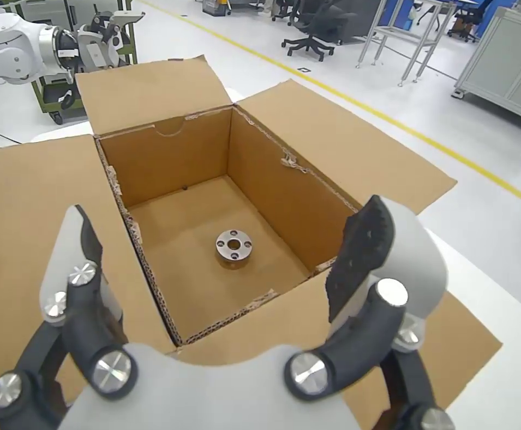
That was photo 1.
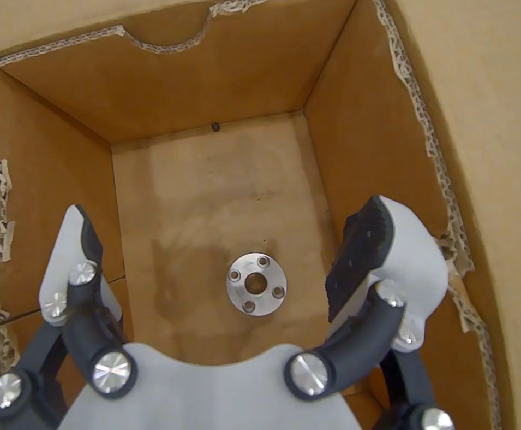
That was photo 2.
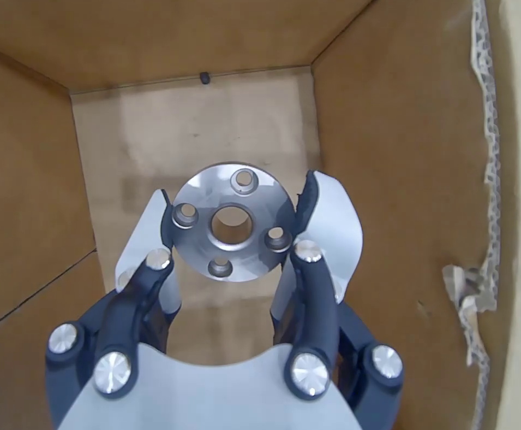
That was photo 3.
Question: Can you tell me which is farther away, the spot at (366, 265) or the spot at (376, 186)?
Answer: The spot at (366, 265).

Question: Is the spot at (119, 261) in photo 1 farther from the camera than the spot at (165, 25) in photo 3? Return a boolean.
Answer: True

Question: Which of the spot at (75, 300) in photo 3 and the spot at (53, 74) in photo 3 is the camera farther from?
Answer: The spot at (75, 300) in photo 3.

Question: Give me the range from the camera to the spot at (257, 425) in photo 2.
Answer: Approx. 2.0in.

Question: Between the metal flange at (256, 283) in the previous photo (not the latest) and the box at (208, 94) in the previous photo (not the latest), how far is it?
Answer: Approx. 6.9in.

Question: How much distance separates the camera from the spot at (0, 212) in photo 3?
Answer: Approx. 4.6in.

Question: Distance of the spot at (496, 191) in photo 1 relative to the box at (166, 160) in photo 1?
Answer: Approx. 84.3in.

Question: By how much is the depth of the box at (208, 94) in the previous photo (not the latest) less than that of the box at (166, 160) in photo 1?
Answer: 8.4in.

